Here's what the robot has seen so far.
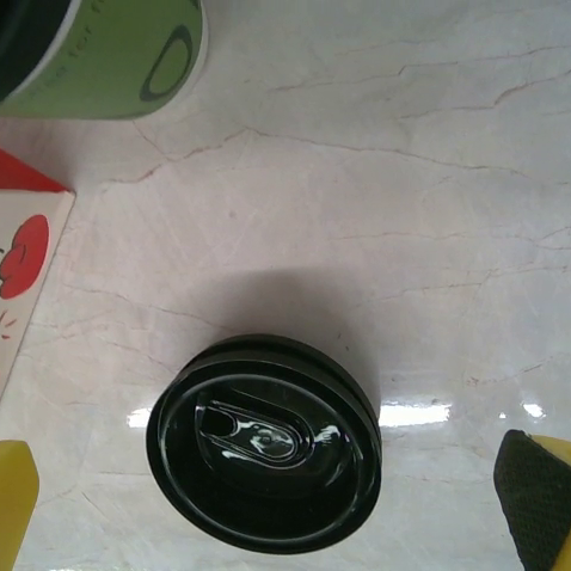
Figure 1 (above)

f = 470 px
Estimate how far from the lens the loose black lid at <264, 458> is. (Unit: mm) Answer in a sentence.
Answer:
I'd say 194 mm.
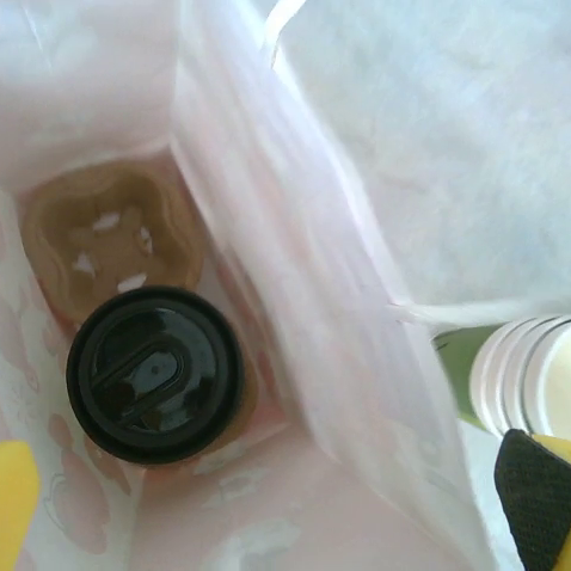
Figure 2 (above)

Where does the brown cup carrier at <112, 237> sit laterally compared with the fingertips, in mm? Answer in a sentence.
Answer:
My estimate is 111 mm to the left.
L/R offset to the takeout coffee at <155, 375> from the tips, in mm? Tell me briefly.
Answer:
53 mm to the left, approximately.
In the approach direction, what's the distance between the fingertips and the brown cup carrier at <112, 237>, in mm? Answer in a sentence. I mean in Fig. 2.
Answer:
It's 256 mm.
